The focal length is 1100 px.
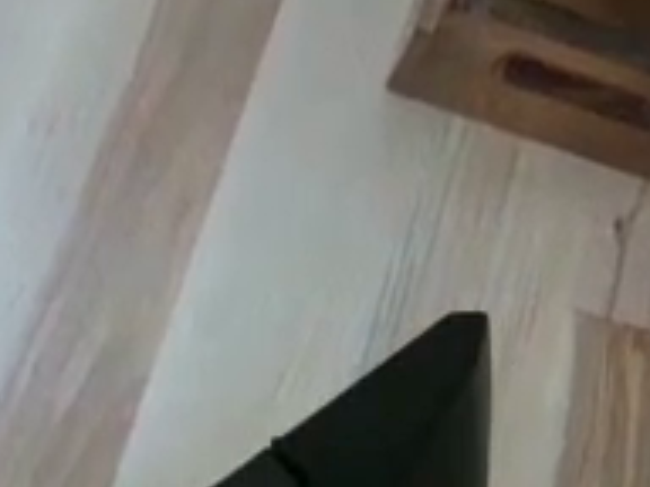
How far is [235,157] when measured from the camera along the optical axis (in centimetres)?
26.5

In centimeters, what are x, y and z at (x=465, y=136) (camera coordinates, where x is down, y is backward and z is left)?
(-2.6, -26.9, -3.5)

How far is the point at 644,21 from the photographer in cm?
27.1

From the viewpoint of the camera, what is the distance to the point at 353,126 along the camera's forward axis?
0.27 metres

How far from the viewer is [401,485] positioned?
0.233 ft

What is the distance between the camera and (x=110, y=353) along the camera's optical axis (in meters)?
0.26

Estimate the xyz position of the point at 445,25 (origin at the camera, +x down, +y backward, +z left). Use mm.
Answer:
(-44, -217, -24)

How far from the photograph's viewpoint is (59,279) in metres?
0.26

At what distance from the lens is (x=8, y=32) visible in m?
0.27

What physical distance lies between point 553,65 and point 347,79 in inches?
2.53

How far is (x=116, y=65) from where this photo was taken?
26.6cm

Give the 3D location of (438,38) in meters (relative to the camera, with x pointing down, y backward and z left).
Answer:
(-0.042, -0.225, -0.024)

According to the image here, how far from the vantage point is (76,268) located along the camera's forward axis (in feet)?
0.85
